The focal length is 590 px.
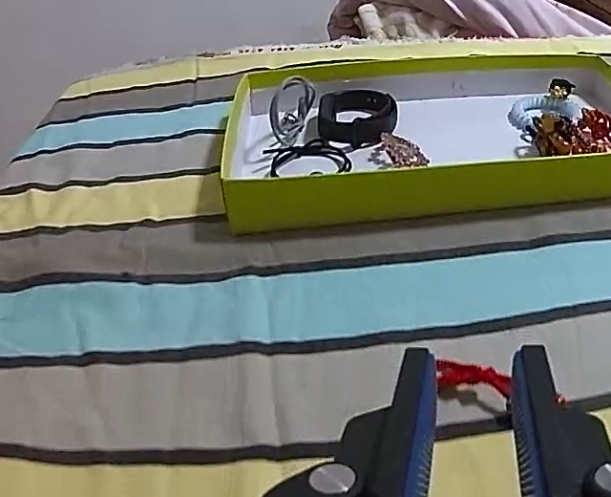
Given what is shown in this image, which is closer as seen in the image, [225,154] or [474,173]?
[474,173]

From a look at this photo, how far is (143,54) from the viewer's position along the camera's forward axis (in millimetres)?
1304

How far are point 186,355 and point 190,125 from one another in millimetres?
219

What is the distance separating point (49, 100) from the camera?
4.081ft

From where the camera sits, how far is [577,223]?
11.68 inches

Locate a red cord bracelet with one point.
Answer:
[471, 376]

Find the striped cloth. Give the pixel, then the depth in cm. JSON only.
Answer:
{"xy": [286, 303], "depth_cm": 27.8}

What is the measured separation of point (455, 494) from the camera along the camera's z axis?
19.2 cm

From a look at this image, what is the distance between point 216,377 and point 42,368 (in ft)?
0.297

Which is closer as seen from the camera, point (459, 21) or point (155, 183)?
point (155, 183)

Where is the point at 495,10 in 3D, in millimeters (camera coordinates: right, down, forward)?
(225, -295, 657)

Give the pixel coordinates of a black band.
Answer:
(359, 114)

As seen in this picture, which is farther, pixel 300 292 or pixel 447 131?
pixel 447 131

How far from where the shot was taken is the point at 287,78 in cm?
41.7

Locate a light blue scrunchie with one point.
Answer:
[539, 104]

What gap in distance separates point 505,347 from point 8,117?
128.8 centimetres

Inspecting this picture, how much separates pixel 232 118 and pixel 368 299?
15.8 centimetres

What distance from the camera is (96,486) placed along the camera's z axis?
0.689 ft

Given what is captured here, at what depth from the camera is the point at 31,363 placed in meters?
0.262

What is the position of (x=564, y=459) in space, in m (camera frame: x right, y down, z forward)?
(0.037, 0.033, 0.078)

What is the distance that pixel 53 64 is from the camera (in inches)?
47.48

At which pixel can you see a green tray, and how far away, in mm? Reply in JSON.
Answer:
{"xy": [462, 200], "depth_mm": 307}
